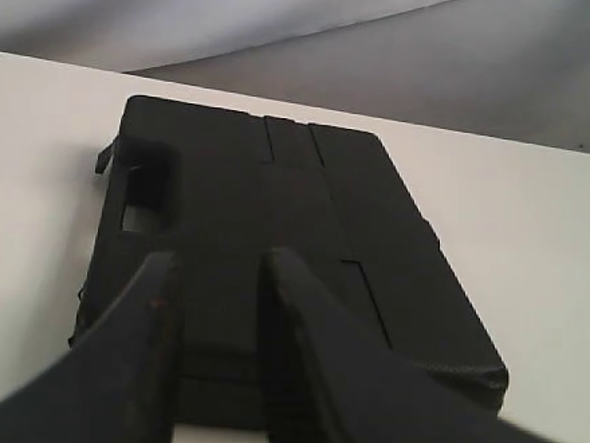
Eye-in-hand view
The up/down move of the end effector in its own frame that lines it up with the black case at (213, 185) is 9.6 cm down.
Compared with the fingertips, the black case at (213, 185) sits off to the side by 0.3 cm to the left.
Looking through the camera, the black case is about 41.5 cm away.
